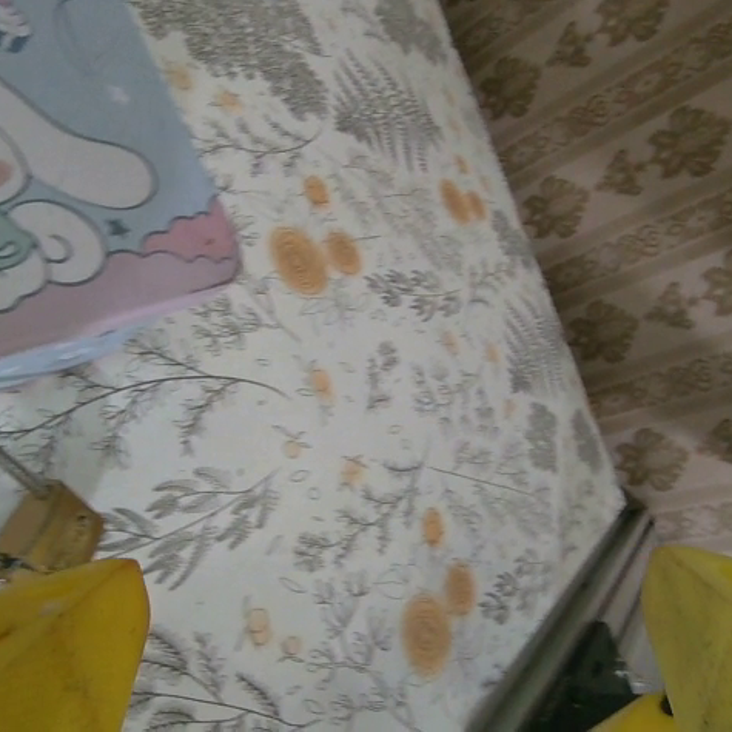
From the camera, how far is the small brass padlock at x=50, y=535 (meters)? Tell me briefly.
Approximately 0.165 m.

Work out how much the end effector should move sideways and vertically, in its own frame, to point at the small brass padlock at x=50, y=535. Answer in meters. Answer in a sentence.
It's 0.094 m left and 0.043 m down.

